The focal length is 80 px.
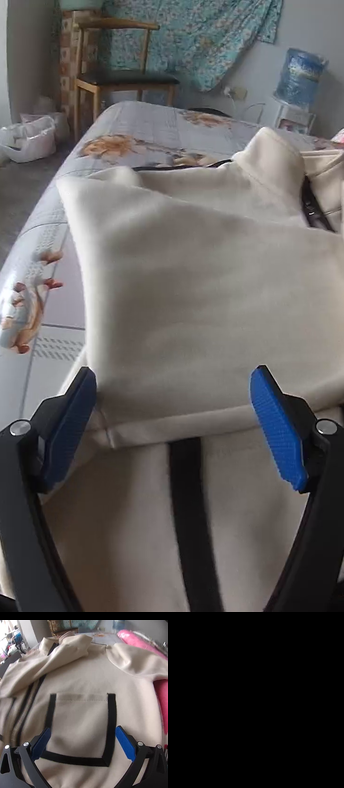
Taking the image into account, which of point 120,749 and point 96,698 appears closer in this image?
point 120,749

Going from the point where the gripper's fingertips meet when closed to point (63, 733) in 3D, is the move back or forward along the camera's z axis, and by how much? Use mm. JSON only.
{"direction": "back", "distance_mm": 22}

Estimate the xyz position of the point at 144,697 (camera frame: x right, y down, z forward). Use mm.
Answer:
(109, -13, 111)

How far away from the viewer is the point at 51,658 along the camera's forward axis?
171mm

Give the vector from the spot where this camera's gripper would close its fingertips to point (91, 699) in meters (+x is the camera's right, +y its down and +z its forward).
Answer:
(0.014, -0.046, 0.006)

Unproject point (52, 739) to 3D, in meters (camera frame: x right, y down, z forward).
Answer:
(-0.046, 0.053, 0.102)

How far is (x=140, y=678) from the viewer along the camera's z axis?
0.437 ft

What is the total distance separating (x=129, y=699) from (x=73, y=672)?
0.128 m

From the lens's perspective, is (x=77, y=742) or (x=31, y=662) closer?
(x=77, y=742)

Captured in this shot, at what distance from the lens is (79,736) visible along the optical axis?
0.338ft

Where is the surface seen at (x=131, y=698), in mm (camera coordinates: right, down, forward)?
(83, -10, 120)

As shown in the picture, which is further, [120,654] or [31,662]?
[31,662]

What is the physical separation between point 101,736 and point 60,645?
0.257 meters

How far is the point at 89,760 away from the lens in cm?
9.1

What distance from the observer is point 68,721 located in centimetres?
11.8

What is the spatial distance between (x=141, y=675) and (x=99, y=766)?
0.631ft

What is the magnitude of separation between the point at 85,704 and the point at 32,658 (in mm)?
312

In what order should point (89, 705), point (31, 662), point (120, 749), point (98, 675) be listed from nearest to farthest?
point (120, 749), point (89, 705), point (98, 675), point (31, 662)

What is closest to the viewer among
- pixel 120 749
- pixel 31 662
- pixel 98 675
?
pixel 120 749

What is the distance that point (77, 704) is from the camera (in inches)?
5.28

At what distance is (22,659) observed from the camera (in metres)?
0.243

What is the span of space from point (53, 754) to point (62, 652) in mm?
231

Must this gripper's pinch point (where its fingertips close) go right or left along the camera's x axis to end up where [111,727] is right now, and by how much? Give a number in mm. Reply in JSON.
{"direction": "right", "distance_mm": 43}

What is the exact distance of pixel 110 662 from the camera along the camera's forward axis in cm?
17.5

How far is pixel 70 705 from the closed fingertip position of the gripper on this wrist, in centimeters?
4.2

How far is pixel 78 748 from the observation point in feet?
0.320

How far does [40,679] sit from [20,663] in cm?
22.1
